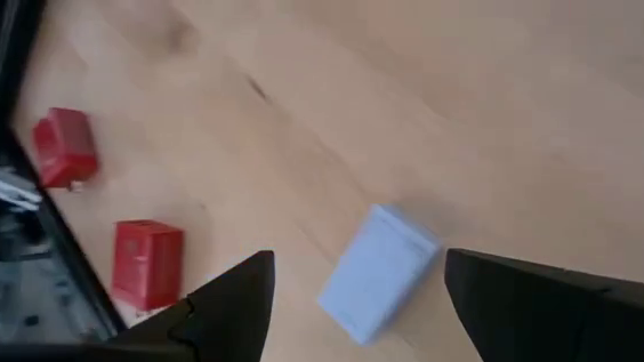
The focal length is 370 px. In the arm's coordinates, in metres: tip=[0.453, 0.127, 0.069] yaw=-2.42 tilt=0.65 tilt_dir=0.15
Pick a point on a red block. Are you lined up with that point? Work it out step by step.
Red block: at (150, 241)
Spot straight below the gripper: (431, 245)
Offset right in the image ≈ -0.189 m
Offset up in the image ≈ -0.010 m
Image right, in the arm's axes = (cos(yaw), sin(yaw)) = (cos(-2.42), sin(-2.42)) = (-0.751, -0.661)
Image up, in the arm's axes = (-sin(yaw), cos(yaw)) = (0.661, -0.751)
Move = offset right × image right + offset up × image up = -0.189 × (-0.751, -0.661) + (-0.010) × (0.661, -0.751) = (0.135, 0.132) m
Target = tip + move = (0.453, 0.127) + (0.135, 0.132) = (0.588, 0.259) m
Distance to move = √(0.135² + 0.132²) = 0.189 m
Lined up (within 0.02 m)? 0.189 ≥ 0.02, so no
